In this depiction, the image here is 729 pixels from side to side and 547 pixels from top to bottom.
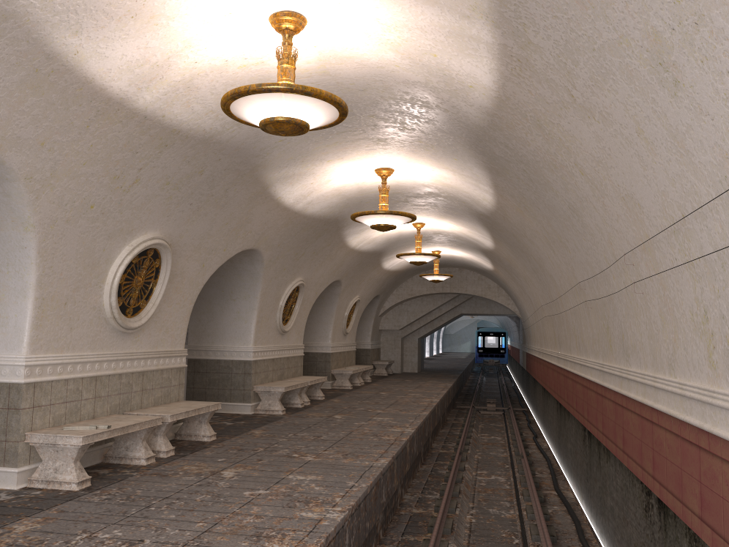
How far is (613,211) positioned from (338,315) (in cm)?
1351

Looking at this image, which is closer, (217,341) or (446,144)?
(446,144)

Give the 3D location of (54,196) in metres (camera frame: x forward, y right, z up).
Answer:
(5.91, -2.83, 0.70)

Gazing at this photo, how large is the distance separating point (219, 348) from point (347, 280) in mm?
5709

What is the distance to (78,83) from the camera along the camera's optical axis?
516cm

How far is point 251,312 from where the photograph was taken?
12.0 m

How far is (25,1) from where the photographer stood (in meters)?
4.22

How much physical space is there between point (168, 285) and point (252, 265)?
2.95m

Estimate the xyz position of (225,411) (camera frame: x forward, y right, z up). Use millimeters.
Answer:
(11982, -2574, -2539)

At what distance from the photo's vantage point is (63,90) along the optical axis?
5119 millimetres

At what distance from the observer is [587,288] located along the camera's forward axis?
7.62 metres

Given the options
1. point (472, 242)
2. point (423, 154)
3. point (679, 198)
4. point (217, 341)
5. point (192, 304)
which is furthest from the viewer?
point (472, 242)

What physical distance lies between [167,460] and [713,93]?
6.74 metres

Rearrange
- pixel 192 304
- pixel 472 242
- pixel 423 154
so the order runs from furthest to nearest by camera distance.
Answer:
pixel 472 242 → pixel 192 304 → pixel 423 154

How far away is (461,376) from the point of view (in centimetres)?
2635

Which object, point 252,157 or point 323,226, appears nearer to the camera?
point 252,157

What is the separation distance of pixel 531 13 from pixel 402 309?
21489 millimetres

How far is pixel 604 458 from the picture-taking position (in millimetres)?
7989

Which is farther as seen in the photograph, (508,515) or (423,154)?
(508,515)

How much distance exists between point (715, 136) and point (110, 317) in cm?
641

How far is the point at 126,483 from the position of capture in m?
6.32

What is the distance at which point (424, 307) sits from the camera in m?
24.9

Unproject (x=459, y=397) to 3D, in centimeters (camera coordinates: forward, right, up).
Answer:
(2699, 393, -514)
